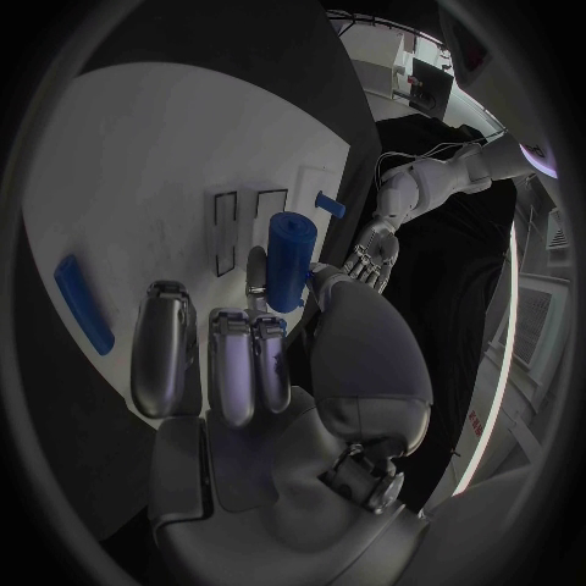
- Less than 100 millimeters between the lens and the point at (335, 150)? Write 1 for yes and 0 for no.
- 0
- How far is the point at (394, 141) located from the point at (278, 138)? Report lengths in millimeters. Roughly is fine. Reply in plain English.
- My estimate is 1335 millimeters.
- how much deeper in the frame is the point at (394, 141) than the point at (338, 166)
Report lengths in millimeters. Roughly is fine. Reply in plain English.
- By about 606 millimeters.
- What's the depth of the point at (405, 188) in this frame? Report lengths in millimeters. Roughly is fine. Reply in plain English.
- I'd estimate 321 millimeters.
